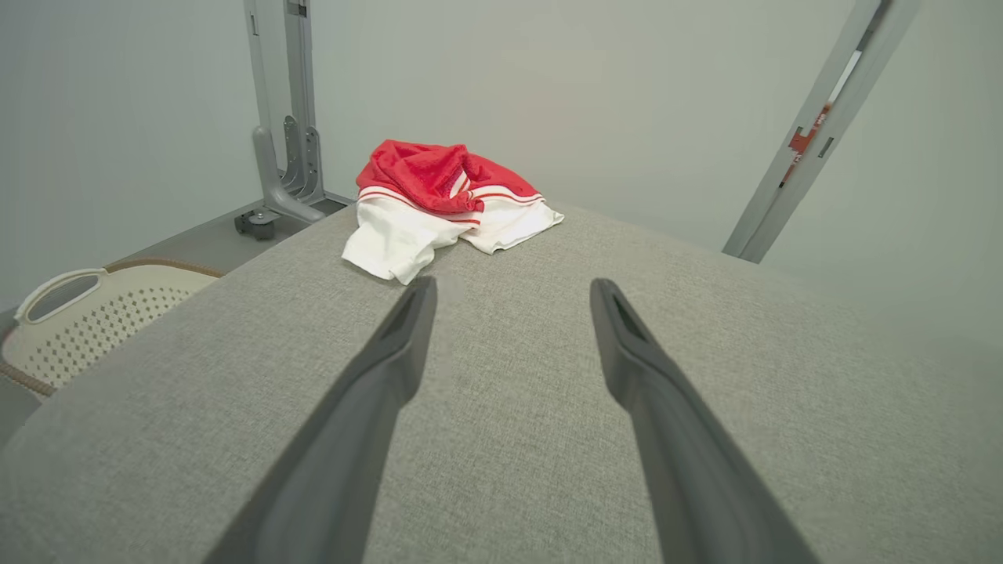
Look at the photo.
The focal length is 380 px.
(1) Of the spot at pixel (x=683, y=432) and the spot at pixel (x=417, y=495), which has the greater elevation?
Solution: the spot at pixel (x=683, y=432)
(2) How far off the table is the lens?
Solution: 20.1 cm
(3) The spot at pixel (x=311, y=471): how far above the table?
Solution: 13.9 cm
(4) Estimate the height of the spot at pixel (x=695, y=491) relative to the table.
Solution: 14.5 cm
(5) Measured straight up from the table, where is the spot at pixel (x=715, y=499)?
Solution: 14.6 cm
